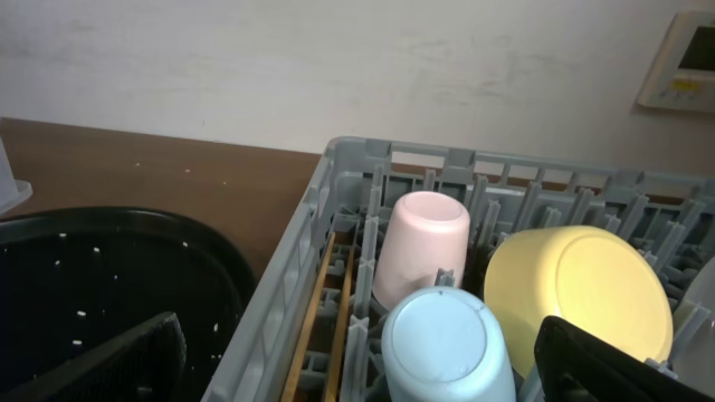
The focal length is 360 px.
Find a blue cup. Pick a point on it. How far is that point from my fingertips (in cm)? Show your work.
Where the fingertips would meet: at (353, 333), depth: about 9.5 cm
Blue cup: at (445, 357), depth: about 17.4 cm
Forward = object depth - fingertip depth = 17.4 - 9.5 = 7.9 cm
Right of the fingertips: about 4.4 cm
Down from the fingertips: about 4.1 cm
Straight-line distance = sqrt(forward^2 + right^2 + down^2) = sqrt(7.9^2 + 4.4^2 + 4.1^2) = 9.9 cm
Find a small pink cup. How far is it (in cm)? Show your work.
Position in the image: (428, 229)
Edges: (383, 245), (463, 262)
Span in pixels = sqrt((463 - 383)^2 + (262 - 245)^2) = 82 px
Actual span: about 6.1 cm
Depth = focal length * actual span / span in pixels = 360 * 6.1 / 82 = 26.8 cm
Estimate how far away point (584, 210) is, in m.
0.382
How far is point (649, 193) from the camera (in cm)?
41.7
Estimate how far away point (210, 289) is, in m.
0.329
